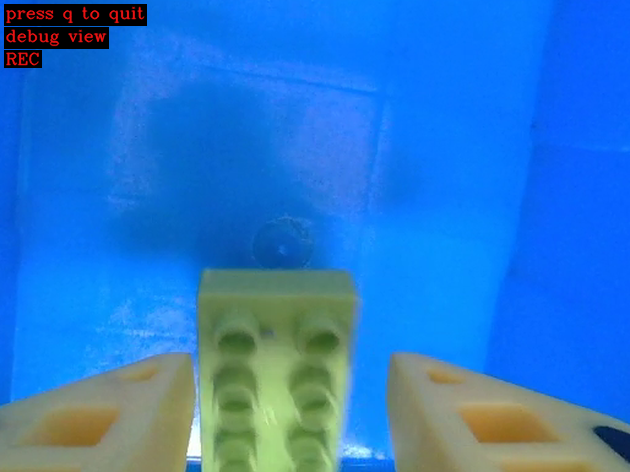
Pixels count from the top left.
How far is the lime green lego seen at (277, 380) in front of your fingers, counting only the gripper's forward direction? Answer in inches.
0.4 inches
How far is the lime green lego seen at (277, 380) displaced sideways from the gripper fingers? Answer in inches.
left: 0.1 inches
